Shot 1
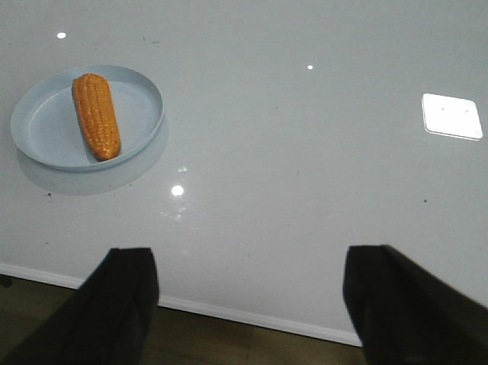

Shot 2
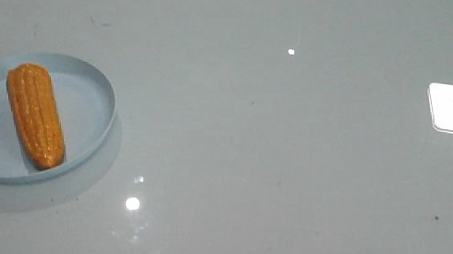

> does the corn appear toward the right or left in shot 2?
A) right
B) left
B
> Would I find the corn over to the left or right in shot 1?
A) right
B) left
B
